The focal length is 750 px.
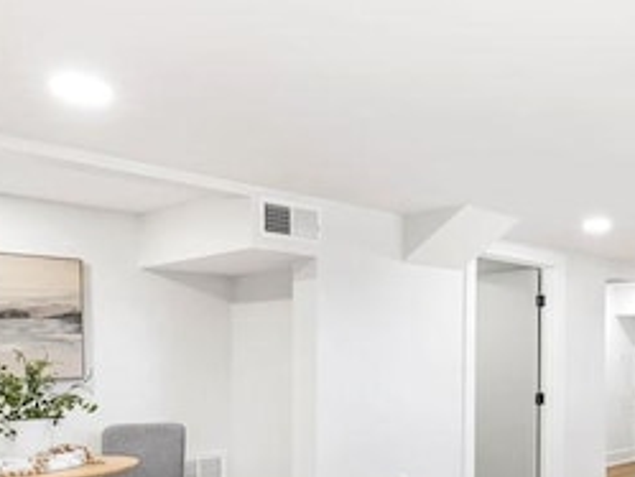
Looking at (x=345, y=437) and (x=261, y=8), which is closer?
(x=261, y=8)

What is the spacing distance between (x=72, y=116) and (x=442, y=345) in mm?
2623

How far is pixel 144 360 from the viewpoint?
4861 millimetres

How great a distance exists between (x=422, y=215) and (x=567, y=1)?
280cm

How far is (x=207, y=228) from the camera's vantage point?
441 centimetres

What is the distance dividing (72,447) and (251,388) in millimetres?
1349

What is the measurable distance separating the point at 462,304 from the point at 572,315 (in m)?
1.30

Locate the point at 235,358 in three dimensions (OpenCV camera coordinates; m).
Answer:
(-0.50, 0.80, 5.15)

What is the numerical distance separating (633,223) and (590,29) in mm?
2930

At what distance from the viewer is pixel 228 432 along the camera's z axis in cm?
508

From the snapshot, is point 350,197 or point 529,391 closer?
point 350,197

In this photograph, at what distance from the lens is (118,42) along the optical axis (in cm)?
247

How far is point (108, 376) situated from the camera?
4740 mm

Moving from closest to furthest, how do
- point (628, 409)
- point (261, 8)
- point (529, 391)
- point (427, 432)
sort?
point (261, 8)
point (427, 432)
point (529, 391)
point (628, 409)

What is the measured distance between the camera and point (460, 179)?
12.5ft

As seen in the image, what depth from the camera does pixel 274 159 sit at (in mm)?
3656

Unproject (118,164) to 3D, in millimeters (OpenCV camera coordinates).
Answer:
(-835, -300, 3800)

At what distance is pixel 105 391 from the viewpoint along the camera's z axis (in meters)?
4.71

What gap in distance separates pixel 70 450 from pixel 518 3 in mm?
2935

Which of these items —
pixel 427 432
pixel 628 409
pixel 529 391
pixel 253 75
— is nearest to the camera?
pixel 253 75

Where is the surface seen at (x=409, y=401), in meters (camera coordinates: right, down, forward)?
(0.57, 1.03, 4.66)

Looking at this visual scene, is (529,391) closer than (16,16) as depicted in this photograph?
No

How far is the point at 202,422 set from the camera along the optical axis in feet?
16.4
